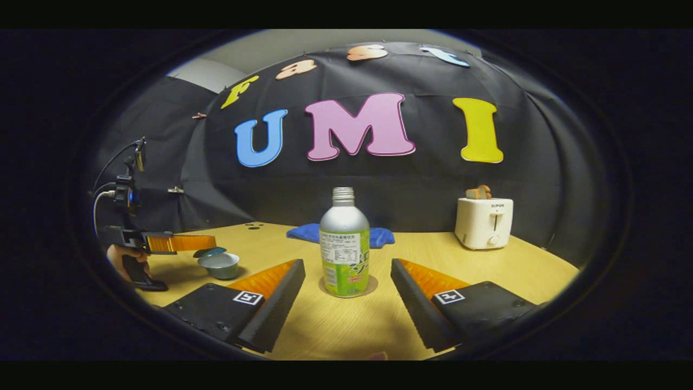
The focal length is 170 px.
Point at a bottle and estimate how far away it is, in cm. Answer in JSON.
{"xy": [345, 252], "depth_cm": 22.4}
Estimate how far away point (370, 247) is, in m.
0.482
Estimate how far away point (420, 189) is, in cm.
56.1
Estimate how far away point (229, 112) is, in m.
0.647
